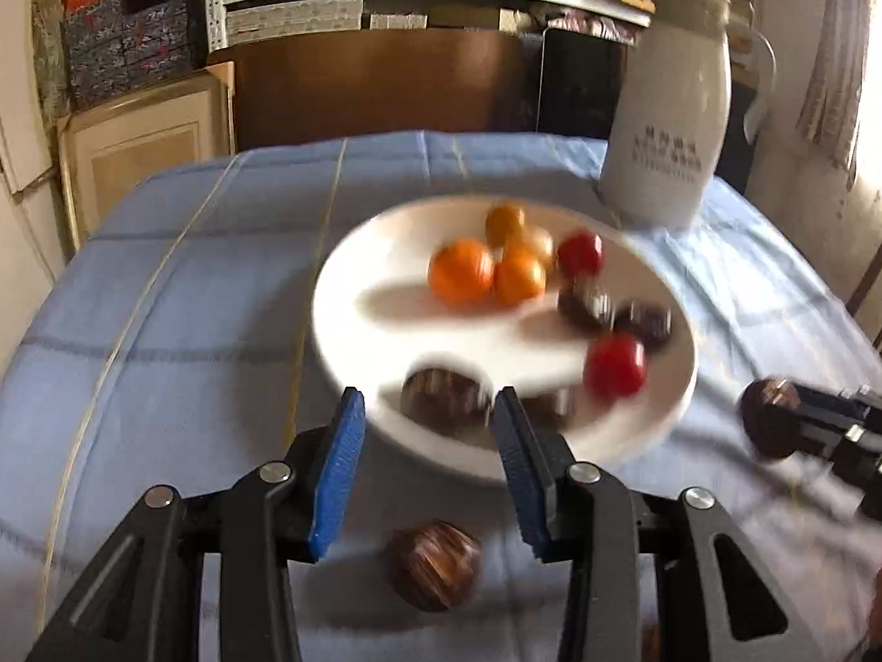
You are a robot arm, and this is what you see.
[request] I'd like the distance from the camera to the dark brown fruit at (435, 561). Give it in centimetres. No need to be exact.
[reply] 12 cm
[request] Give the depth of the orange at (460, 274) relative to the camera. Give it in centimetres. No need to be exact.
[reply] 26 cm
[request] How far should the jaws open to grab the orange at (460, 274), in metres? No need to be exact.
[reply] 0.04 m
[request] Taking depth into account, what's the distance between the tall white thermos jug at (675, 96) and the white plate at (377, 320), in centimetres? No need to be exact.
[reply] 37 cm
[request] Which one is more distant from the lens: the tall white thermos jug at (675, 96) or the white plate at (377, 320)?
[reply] the tall white thermos jug
